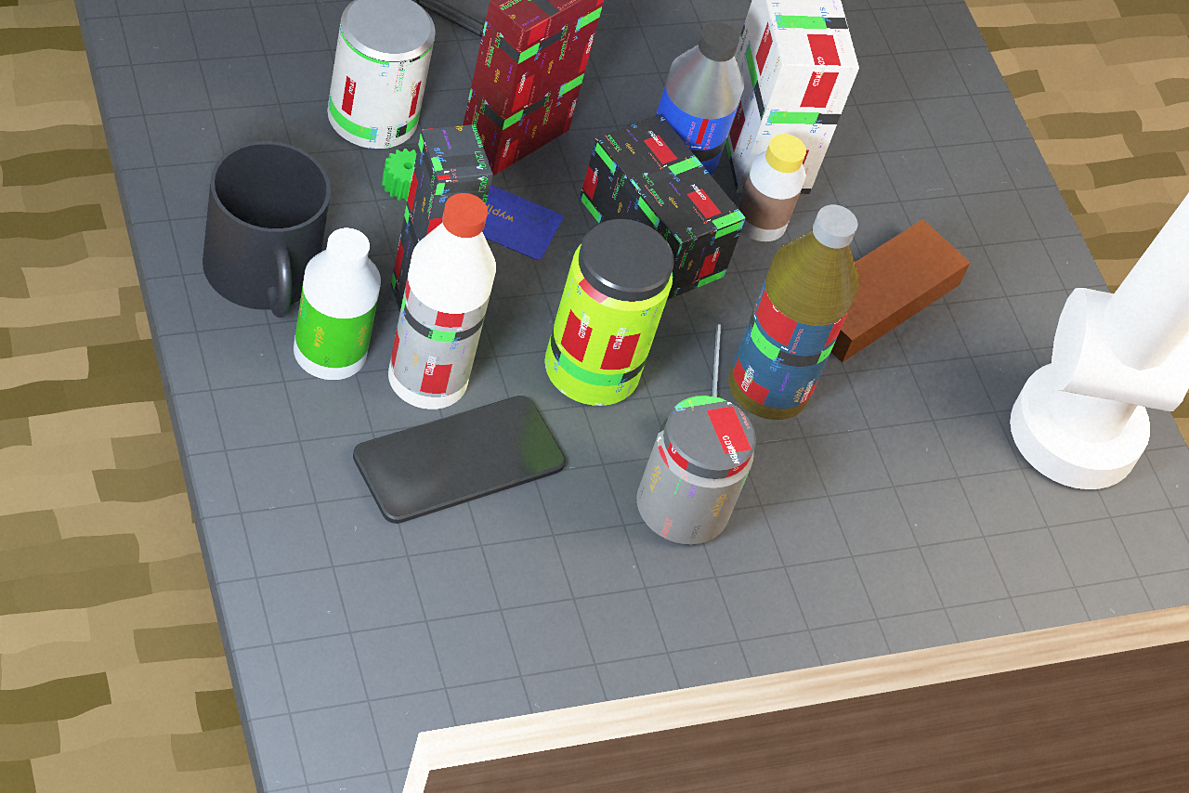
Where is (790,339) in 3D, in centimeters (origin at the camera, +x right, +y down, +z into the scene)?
(14.5, -4.2, 182.8)

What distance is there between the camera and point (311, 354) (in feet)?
6.004

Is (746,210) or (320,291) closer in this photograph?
(320,291)

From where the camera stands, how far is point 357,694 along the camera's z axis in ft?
5.559

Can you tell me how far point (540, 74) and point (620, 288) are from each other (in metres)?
0.249

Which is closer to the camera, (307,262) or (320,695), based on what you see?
(320,695)

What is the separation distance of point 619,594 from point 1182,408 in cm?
132.8

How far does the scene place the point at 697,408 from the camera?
1770 millimetres

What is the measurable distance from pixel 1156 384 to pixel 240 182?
705 mm

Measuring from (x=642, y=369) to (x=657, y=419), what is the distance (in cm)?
4.2

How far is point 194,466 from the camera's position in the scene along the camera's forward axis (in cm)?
177.9

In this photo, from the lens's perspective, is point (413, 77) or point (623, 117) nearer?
point (413, 77)

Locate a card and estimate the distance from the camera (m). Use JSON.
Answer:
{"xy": [519, 223], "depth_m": 1.975}

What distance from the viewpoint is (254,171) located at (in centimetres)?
187.4

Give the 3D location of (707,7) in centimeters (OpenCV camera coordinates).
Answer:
(9.9, -34.1, 216.6)

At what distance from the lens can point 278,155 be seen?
1863mm

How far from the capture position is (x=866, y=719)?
48.84 inches

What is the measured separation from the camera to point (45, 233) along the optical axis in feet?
9.030
